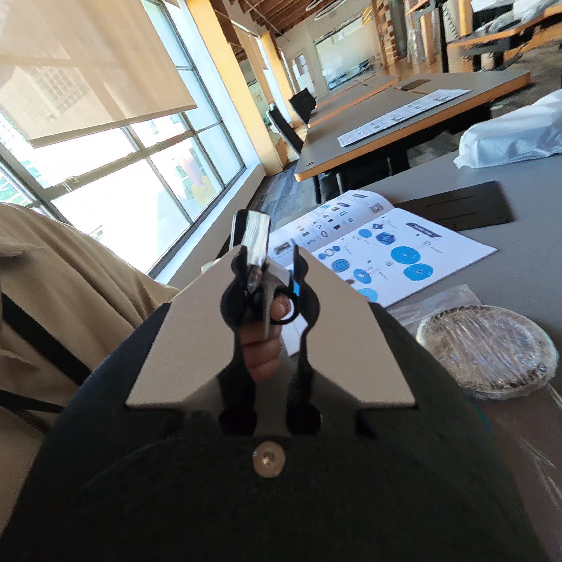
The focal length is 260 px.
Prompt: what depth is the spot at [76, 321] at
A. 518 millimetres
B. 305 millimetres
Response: B

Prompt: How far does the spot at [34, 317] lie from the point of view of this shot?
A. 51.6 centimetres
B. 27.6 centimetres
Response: B

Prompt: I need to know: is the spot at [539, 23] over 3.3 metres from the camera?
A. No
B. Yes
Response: A

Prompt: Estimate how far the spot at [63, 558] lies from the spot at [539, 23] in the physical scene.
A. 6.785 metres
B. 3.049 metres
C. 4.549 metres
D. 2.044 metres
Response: B

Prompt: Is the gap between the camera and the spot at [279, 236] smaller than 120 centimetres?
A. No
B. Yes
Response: B

